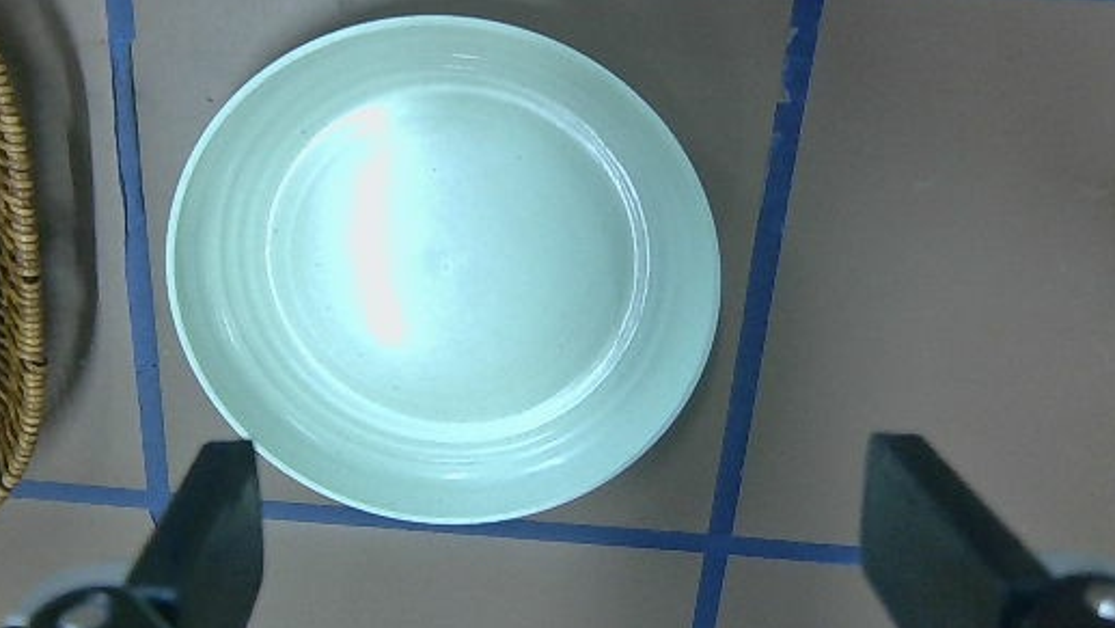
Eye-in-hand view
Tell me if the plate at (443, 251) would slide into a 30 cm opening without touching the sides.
Yes

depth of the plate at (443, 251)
Approximately 37 cm

